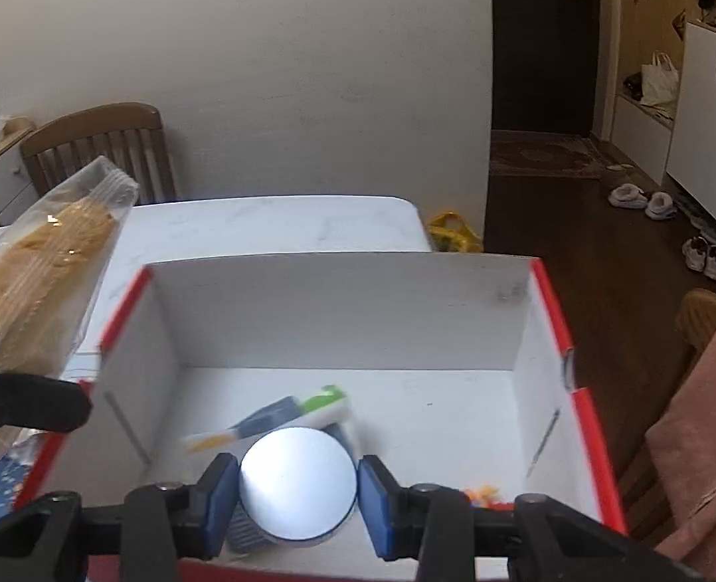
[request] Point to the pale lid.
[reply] [299, 482]
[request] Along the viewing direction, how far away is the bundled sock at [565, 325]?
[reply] No bundled sock in view.
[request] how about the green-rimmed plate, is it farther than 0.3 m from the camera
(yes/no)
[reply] Not in the image.
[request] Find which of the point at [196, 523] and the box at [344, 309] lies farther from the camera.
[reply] The box at [344, 309].
